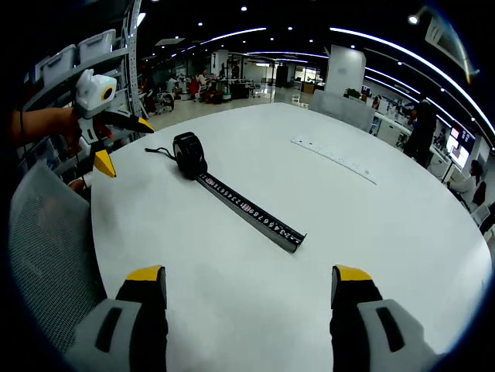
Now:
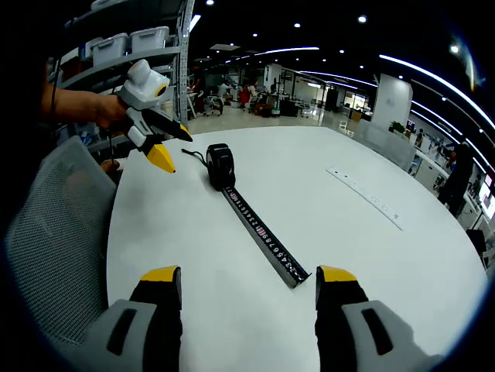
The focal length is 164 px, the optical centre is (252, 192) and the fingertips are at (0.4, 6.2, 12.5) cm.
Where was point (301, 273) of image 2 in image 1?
[297, 237]
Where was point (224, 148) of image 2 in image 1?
[191, 136]
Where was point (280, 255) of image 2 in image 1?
[271, 225]
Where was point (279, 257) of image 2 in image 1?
[271, 227]
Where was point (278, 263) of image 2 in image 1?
[272, 233]
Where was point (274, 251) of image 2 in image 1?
[264, 223]
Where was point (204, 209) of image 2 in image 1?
[182, 200]
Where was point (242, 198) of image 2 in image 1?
[218, 180]
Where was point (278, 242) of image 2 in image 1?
[266, 213]
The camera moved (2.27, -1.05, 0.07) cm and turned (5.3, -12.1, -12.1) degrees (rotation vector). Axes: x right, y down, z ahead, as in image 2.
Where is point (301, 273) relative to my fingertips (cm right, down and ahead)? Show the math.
Match in image 1: (297, 237)
Lens distortion: too large to triangulate
Depth by eye ≈ 19.3 cm
Right of the camera ≈ 6.6 cm
Down from the camera ≈ 10.9 cm
Offset = (right, down, depth) - fingertips = (6.6, 10.9, 19.3) - (0.4, 6.2, 12.5) = (6.2, 4.7, 6.8) cm
If I closed now, would that point be between the fingertips? no
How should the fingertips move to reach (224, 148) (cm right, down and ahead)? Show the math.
Match in image 1: (191, 136)
Lens distortion: too large to triangulate
Depth by eye ≈ 33.0 cm
Right of the camera ≈ -5.7 cm
Down from the camera ≈ -9.2 cm
Offset = (right, down, depth) - fingertips = (-5.7, -9.2, 33.0) - (0.4, 6.2, 12.5) = (-6.1, -15.4, 20.5) cm
If I closed now, would that point be between the fingertips? no
